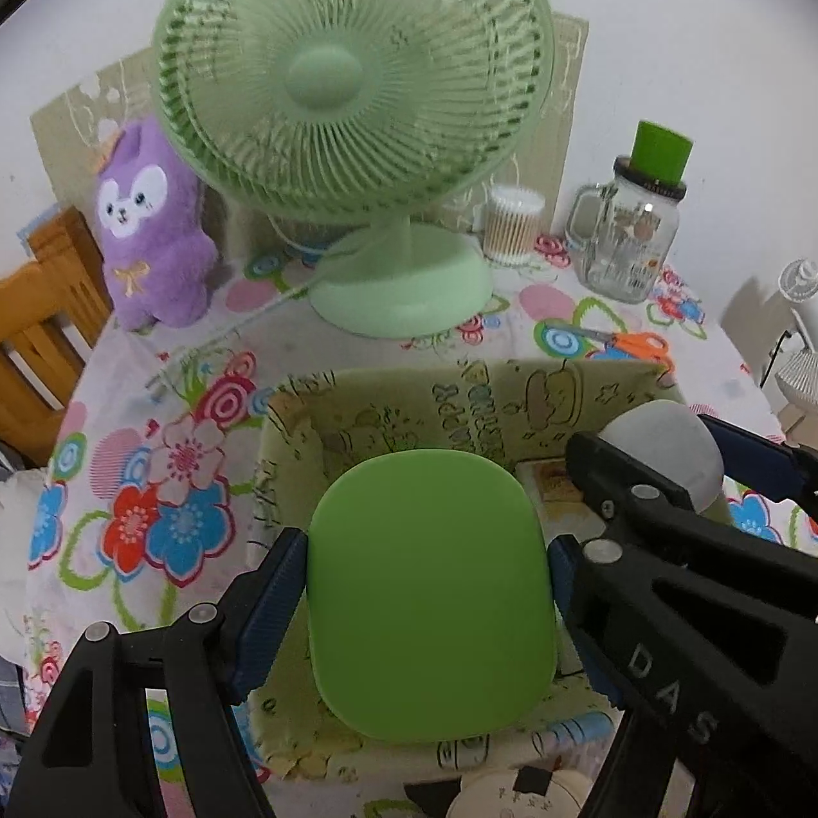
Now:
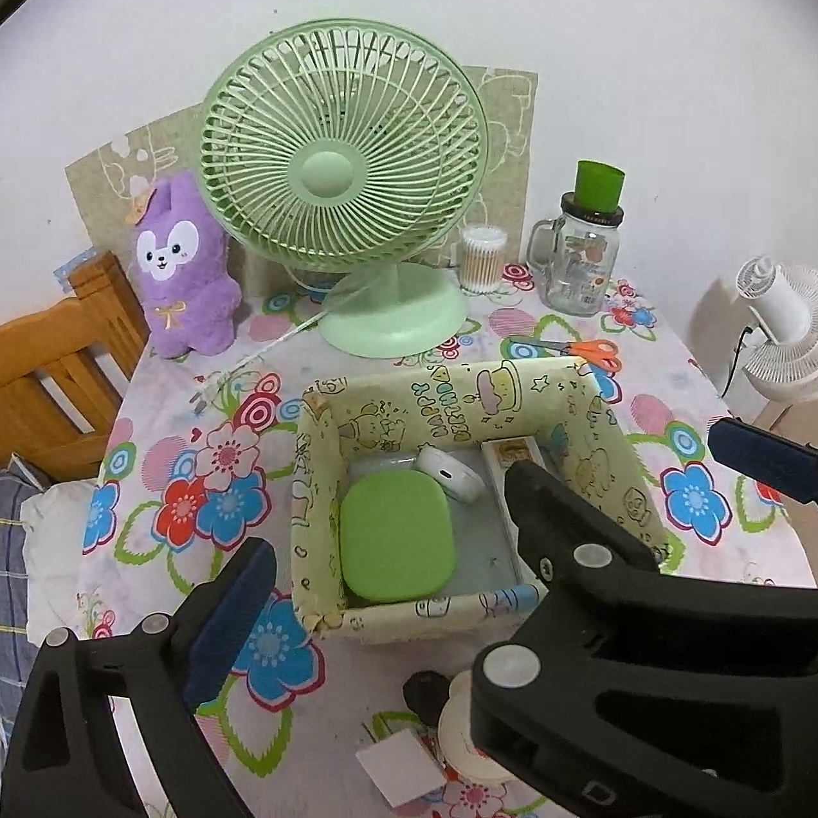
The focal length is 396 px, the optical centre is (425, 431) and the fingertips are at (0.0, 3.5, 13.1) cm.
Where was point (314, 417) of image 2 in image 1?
[284, 432]
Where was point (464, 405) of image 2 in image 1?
[503, 416]
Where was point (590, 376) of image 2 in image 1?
[673, 388]
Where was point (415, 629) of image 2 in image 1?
[432, 776]
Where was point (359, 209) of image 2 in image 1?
[367, 132]
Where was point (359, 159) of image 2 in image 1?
[371, 60]
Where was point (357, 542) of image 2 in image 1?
[343, 626]
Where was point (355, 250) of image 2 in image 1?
[359, 191]
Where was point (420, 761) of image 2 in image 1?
out of view
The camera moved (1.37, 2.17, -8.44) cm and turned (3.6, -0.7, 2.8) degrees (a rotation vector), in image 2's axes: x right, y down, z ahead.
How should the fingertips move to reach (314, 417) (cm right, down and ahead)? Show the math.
Same point in image 1: (284, 432)
Lens distortion: small
Corrected for the turn = (284, 432) rotated by (-3.6, 0.7, -2.8) degrees = (290, 464)
Disparity in y = 464 − 417 = 47 px
Pixels from centre = 464 − 431 = 33 px
Depth = (focal length × move down − pixels from centre × move ahead) / disparity = (396 × 2.17 − 33 × (-8.44)) / 47 = (859.32 − (-278.52)) / 47 = 1137.84 / 47 = 24.2 cm
Right of the camera ≈ -7.1 cm
Down from the camera ≈ -0.9 cm
Offset = (right, down, depth) − fingertips = (-7.1, -0.9, 24.2) − (0.0, 3.5, 13.1) = (-7.1, -4.4, 11.1) cm
Between the fingers? no
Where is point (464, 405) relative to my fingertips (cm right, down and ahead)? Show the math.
Same point in image 1: (503, 416)
Lens distortion: small
Corrected for the turn = (503, 416) rotated by (-3.6, 0.7, -2.8) degrees = (508, 437)
Disparity in x = 508 − 464 = 44 px
Pixels from centre = 508 − 425 = 83 px
Depth = (focal length × move right − pixels from centre × move ahead) / disparity = (396 × 1.37 − 83 × (-8.44)) / 44 = (542.52 − (-700.52)) / 44 = 1243.04 / 44 = 28.3 cm
Right of the camera = (x − centre x) × depth / focal length = (464 − 425) × 28.3 / 396 = 2.8 cm
Down from the camera = (y − centre y) × depth / focal length = (405 − 431) × 28.3 / 396 = -1.9 cm
Offset = (right, down, depth) − fingertips = (2.8, -1.9, 28.3) − (0.0, 3.5, 13.1) = (2.8, -5.4, 15.2) cm
Between the fingers? no
